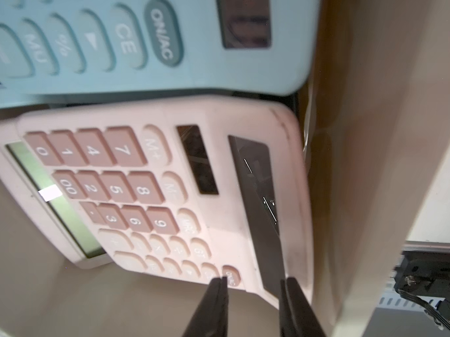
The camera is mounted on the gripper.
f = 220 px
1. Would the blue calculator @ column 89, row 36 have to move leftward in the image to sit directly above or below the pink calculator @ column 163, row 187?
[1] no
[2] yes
[1] no
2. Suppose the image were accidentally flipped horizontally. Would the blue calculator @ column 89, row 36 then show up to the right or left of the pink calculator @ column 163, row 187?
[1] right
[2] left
[1] right
